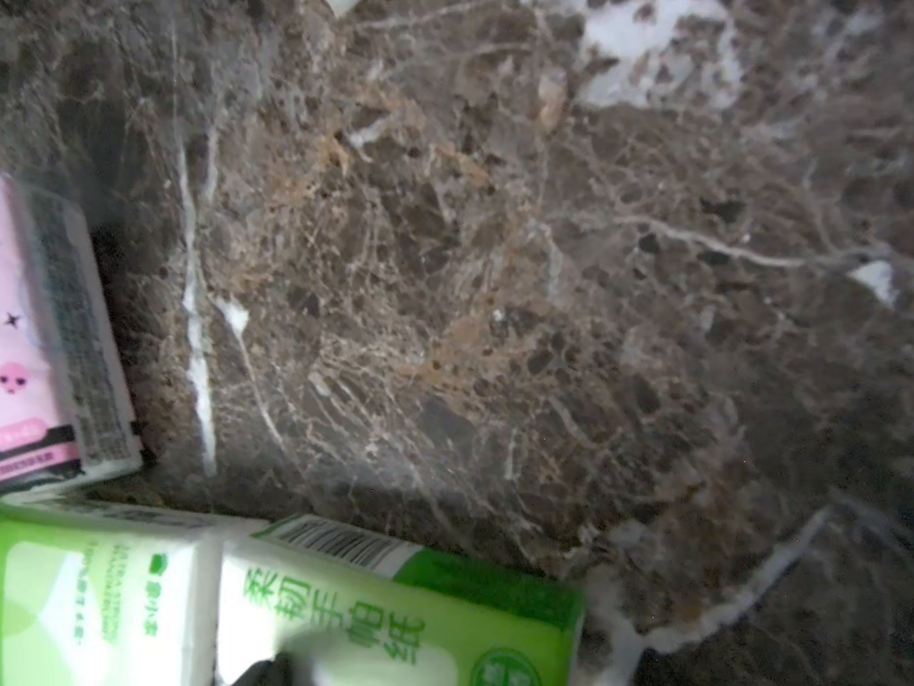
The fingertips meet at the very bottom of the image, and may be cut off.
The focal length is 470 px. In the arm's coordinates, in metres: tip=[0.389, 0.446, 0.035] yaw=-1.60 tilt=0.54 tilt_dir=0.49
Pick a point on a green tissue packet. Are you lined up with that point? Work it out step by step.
Green tissue packet: pixel (428, 643)
Going straight down, the gripper lands at: (459, 677)
Gap right in the image ≈ -0.002 m
Gap up in the image ≈ 0.011 m
Image right, in the arm's axes = (cos(yaw), sin(yaw)) = (cos(-1.60), sin(-1.60)) = (-0.029, -1.000)
Image up, in the arm's axes = (-sin(yaw), cos(yaw)) = (1.000, -0.029)
Move = gap right · image right + gap up · image up = -0.002 · (-0.029, -1.000) + 0.011 · (1.000, -0.029) = (0.011, 0.002) m
Target = tip + move = (0.389, 0.446) + (0.011, 0.002) = (0.400, 0.448) m
Distance to move = √(0.011² + 0.002²) = 0.011 m
Lined up (within 0.02 m)? 0.011 < 0.02, so yes
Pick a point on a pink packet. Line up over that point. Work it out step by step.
Pink packet: pixel (10, 414)
Going straight down, the gripper lands at: (459, 677)
Gap right in the image ≈ -0.111 m
Gap up in the image ≈ 0.048 m
Image right, in the arm's axes = (cos(yaw), sin(yaw)) = (cos(-1.60), sin(-1.60)) = (-0.029, -1.000)
Image up, in the arm's axes = (-sin(yaw), cos(yaw)) = (1.000, -0.029)
Move = gap right · image right + gap up · image up = -0.111 · (-0.029, -1.000) + 0.048 · (1.000, -0.029) = (0.051, 0.110) m
Target = tip + move = (0.389, 0.446) + (0.051, 0.110) = (0.440, 0.556) m
Distance to move = √(0.051² + 0.110²) = 0.121 m
Lined up before the move (within 0.02 m)? 0.121 ≥ 0.02, so no
